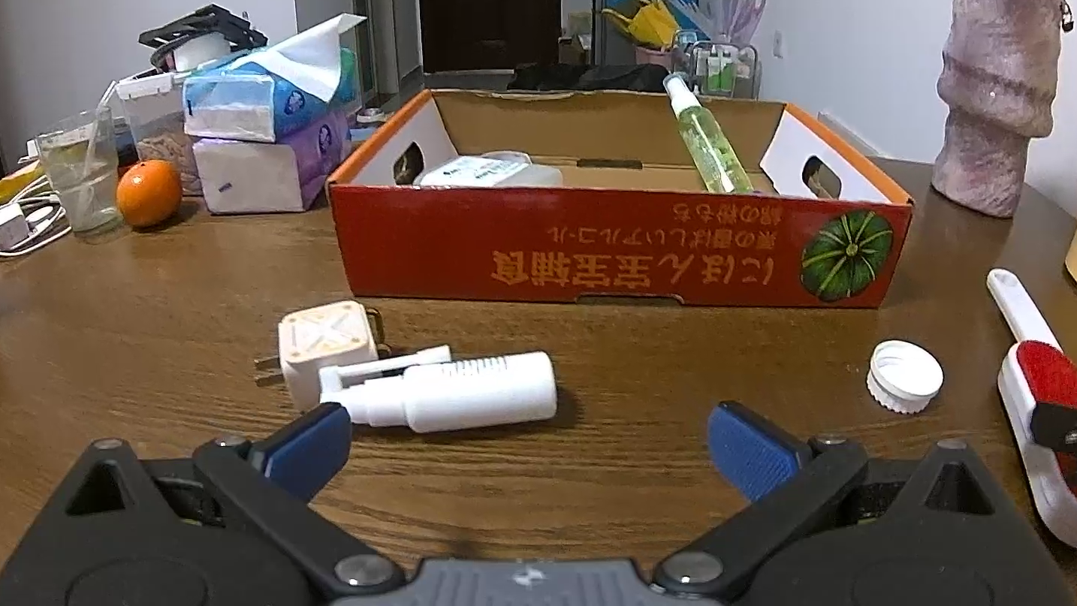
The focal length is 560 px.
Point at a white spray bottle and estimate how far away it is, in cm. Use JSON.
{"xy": [458, 390], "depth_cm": 21.3}
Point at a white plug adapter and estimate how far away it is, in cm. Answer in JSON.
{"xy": [324, 354], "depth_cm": 22.6}
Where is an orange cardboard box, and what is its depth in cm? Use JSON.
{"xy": [609, 248], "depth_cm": 28.8}
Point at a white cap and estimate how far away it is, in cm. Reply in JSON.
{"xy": [906, 376], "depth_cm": 22.2}
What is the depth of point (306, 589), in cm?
5.3
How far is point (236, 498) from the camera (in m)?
0.072
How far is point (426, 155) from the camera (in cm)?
42.9
